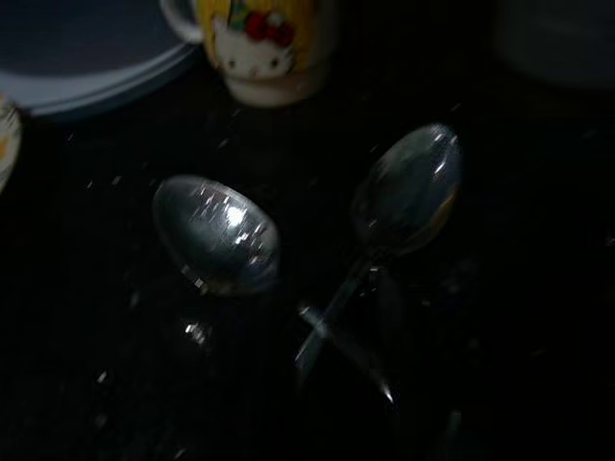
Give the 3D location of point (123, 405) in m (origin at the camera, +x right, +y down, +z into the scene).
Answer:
(-0.069, 0.066, 0.142)

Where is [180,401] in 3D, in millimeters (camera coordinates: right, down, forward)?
(-47, 64, 141)

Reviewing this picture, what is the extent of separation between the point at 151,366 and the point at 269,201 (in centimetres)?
9.2

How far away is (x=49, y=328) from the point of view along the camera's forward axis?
0.543 feet

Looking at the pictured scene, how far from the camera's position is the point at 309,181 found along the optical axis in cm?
20.5

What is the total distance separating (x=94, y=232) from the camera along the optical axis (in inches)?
7.77

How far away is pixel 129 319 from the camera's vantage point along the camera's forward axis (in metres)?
0.164

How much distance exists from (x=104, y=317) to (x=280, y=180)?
0.345 feet

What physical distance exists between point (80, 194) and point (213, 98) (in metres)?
0.104

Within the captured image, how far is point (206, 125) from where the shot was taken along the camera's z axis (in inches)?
9.66

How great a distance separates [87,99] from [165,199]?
0.437ft

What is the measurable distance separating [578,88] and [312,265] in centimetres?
20.6

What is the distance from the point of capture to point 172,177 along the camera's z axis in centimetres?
21.8

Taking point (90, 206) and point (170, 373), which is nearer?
point (170, 373)

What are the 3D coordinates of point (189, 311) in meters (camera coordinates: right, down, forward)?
(-0.051, 0.035, 0.164)

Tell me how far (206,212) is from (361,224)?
70 mm

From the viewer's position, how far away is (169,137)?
24.1cm

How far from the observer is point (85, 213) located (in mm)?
206

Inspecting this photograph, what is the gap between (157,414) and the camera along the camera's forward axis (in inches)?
5.49

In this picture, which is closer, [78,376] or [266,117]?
[78,376]
